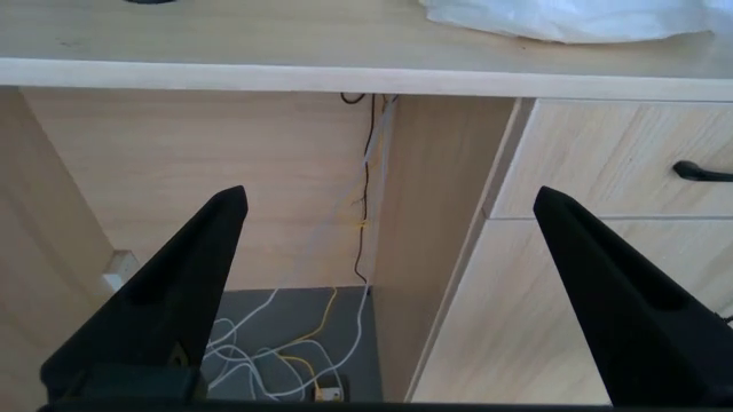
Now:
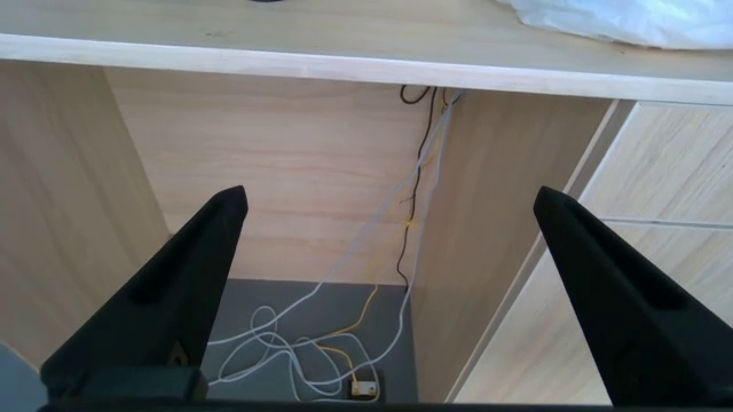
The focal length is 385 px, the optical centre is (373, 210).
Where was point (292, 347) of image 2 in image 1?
[252, 359]
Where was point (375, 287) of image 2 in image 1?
[334, 290]
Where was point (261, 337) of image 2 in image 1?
[219, 350]
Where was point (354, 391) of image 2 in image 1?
[317, 399]
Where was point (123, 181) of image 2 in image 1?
[49, 199]
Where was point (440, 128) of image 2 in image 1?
[384, 127]
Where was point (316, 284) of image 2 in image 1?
[272, 291]
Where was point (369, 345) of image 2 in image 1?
[331, 350]
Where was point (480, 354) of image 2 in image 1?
[429, 355]
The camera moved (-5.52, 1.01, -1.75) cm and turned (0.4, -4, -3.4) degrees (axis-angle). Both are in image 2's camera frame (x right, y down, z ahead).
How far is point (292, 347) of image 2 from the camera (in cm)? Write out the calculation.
In image 1: (252, 359)
Lens distortion: small
Without the rotation = (252, 359) rotated by (-0.4, 4, 3.4) degrees = (272, 353)
Disparity in x = 272 - 292 = -20 px
Pixels from centre = 272 - 373 = -101 px
Depth = (focal length * move right - pixels from centre * move ahead) / disparity = (385 * (-5.52) - (-101) * (-1.75)) / (-20) = (-2125.2 - 176.75) / (-20) = -2301.95 / (-20) = 115.1 cm
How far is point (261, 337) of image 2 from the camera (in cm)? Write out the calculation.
In image 1: (219, 350)
Lens distortion: small
Without the rotation = (219, 350) rotated by (-0.4, 4, 3.4) degrees = (241, 341)
Disparity in x = 241 - 261 = -20 px
Pixels from centre = 241 - 373 = -132 px
Depth = (focal length * move right - pixels from centre * move ahead) / disparity = (385 * (-5.52) - (-132) * (-1.75)) / (-20) = (-2125.2 - 231) / (-20) = -2356.2 / (-20) = 117.8 cm
